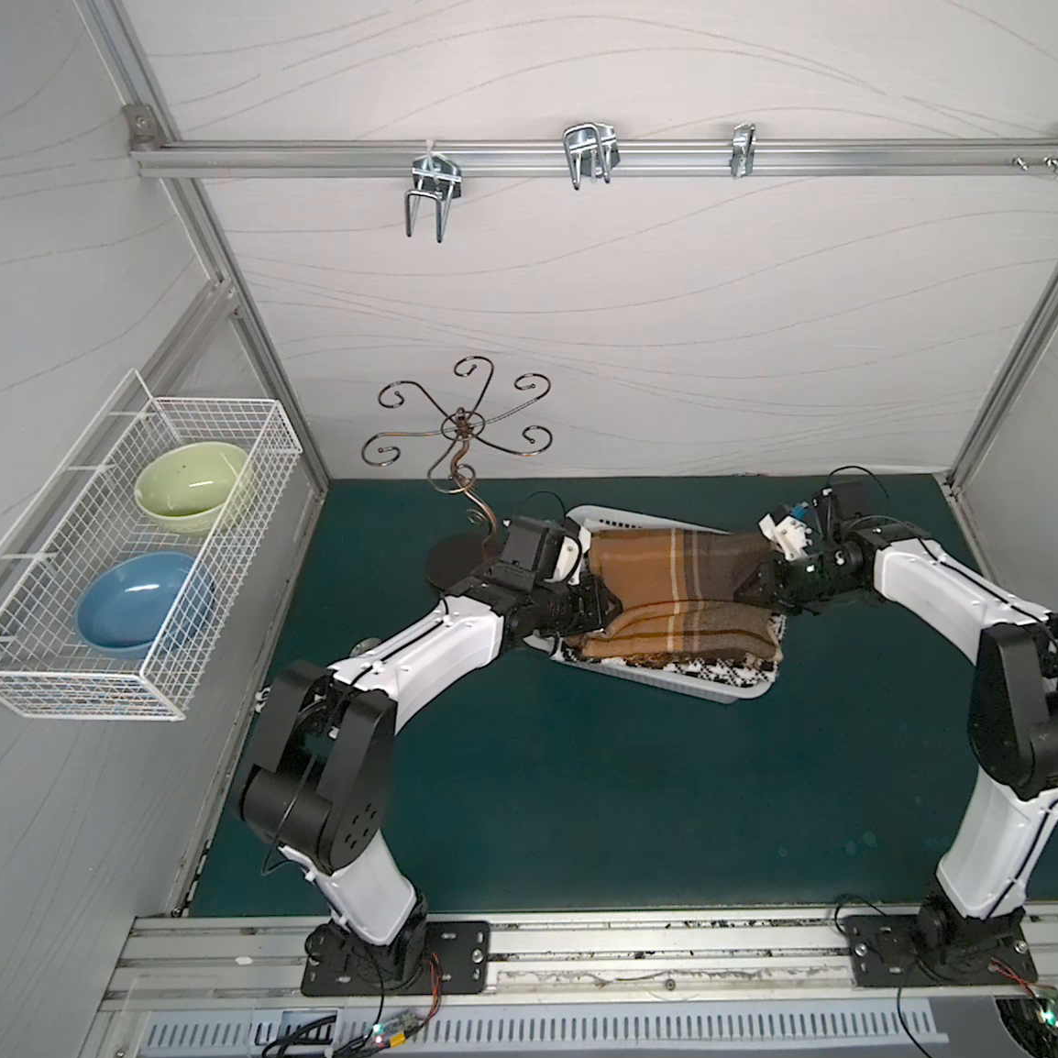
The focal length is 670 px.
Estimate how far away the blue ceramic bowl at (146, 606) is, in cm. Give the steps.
Endpoints: (77, 606), (214, 606)
Actual size ≈ 13.5 cm
Size in pixels = 214 - 77 = 137 px
Depth = focal length × actual size / size in pixels = 670 × 13.5 / 137 = 66.0 cm
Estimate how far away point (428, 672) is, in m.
0.543
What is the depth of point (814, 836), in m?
0.833
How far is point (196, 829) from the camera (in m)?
0.890
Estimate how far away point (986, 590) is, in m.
0.590
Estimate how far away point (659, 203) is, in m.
0.884
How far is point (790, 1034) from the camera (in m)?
0.709
